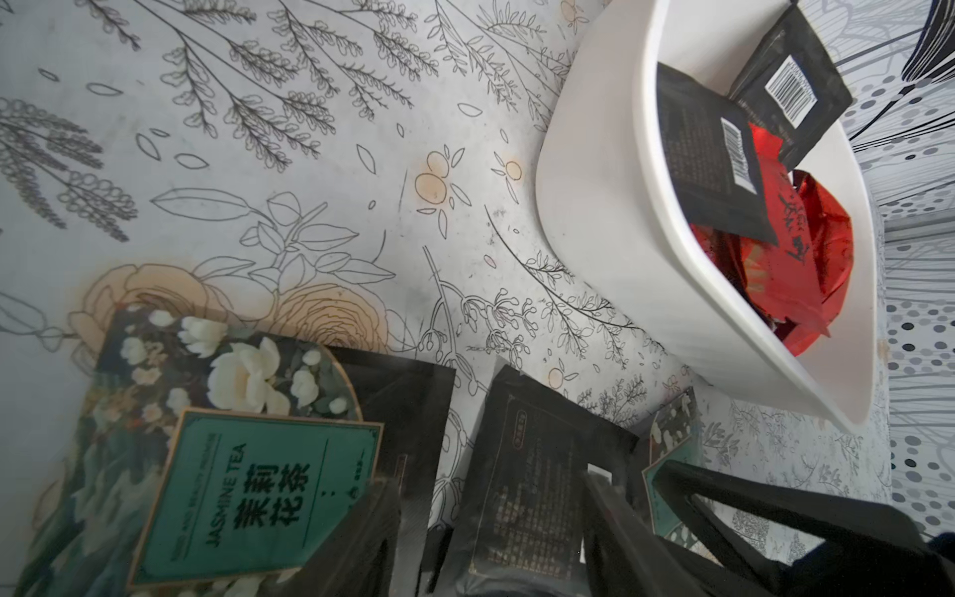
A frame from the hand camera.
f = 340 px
Query: gripper has to go left to reach the black barcoded tea bag near (791, 92)? Answer yes or no.
Result: No
Query: gripper has to go left to reach the white storage box near (618, 233)? Answer yes or no.
Result: No
Query: How much does the wrist need to advance for the fingertips to be even with the black barcoded tea bag near (791, 92) in centimeters?
Result: 14.3
Query: How far forward until the jaws are level with the white storage box near (618, 233) in centimeters?
Result: 5.0
